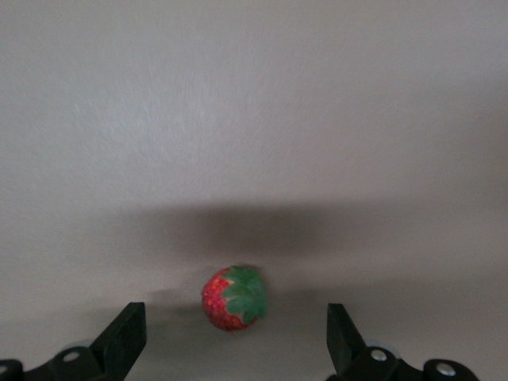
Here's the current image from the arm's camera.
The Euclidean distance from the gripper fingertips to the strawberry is 0.8 cm.
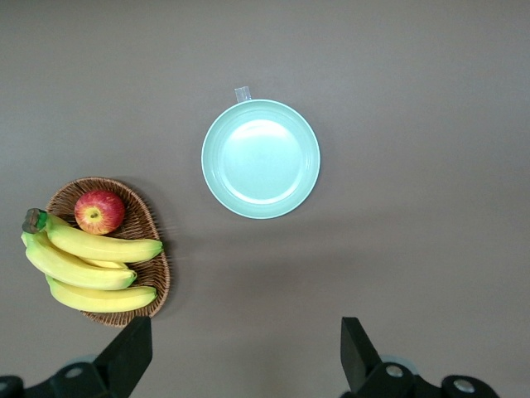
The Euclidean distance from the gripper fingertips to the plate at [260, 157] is 41.2 cm.
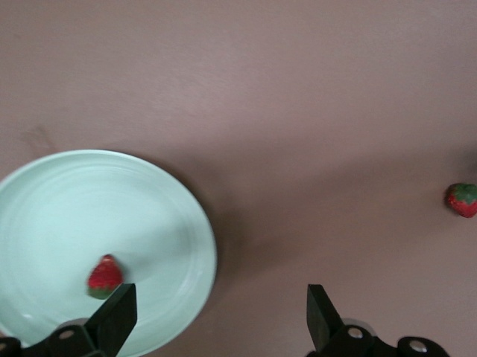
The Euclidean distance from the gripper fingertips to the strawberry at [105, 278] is 13.8 cm.
